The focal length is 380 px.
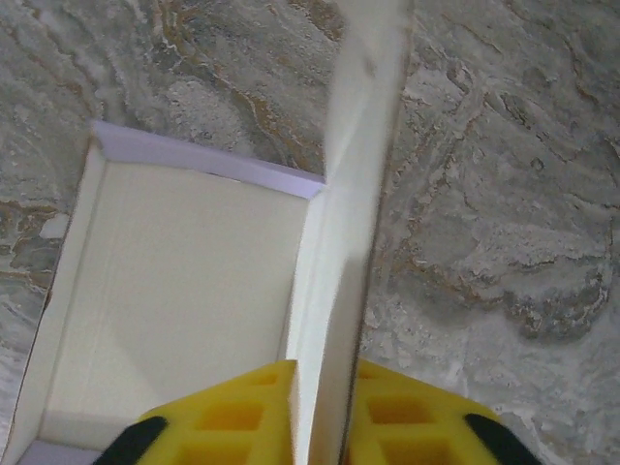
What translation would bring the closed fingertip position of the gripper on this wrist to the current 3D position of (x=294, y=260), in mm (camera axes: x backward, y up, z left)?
(-181, 16, 13)

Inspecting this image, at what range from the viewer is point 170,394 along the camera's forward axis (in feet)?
0.814

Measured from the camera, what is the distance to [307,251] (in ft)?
0.896

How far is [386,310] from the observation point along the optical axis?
0.290m

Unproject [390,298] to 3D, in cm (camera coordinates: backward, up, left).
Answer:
(-29.2, -5.1, -6.1)

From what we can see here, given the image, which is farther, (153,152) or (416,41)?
(416,41)

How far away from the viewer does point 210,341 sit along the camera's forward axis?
0.841ft

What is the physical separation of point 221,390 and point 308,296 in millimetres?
196

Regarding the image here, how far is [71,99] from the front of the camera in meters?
0.241

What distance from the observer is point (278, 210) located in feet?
0.894

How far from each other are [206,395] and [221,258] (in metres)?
0.193

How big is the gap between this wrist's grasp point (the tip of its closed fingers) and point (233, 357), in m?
0.182

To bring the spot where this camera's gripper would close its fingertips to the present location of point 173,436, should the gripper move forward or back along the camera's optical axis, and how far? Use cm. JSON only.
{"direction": "back", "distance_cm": 3.4}

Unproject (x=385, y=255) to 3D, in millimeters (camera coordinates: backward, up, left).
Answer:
(-292, -17, -57)

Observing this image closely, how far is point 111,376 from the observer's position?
24.0 cm

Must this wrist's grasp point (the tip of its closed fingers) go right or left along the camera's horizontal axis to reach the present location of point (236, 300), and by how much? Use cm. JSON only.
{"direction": "left", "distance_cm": 5.3}

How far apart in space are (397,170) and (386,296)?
0.100 metres

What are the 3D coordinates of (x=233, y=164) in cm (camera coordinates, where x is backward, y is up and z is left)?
(-25.7, 4.7, 5.2)

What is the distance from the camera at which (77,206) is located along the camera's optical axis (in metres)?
0.239

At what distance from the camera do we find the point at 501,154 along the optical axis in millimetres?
324

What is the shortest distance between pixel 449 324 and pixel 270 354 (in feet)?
0.478

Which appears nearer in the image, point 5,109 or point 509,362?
point 5,109

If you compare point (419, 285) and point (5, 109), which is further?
point (419, 285)

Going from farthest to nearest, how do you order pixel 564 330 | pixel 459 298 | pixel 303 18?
pixel 564 330 > pixel 459 298 > pixel 303 18

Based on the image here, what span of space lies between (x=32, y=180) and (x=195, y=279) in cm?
11.7

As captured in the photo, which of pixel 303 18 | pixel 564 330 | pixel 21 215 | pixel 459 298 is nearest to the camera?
pixel 21 215

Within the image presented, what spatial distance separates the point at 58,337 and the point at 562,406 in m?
0.399
